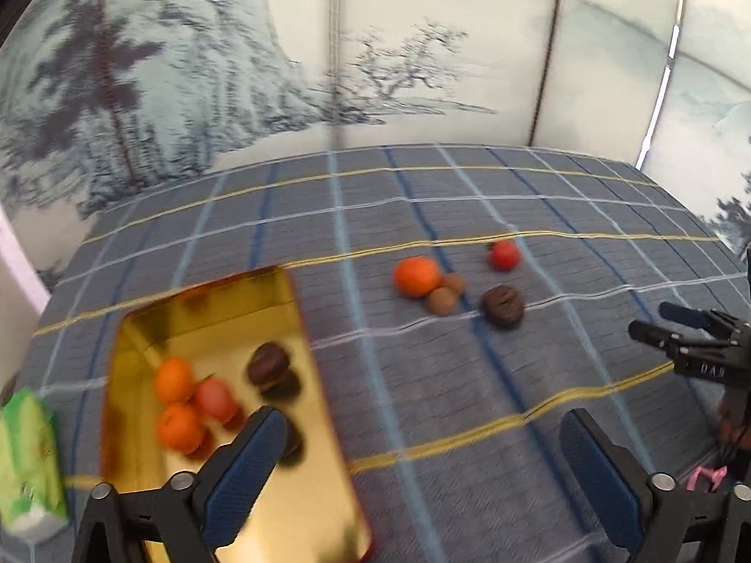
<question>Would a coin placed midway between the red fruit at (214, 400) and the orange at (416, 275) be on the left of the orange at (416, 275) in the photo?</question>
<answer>yes</answer>
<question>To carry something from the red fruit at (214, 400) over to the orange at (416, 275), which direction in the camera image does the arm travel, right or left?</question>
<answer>right</answer>
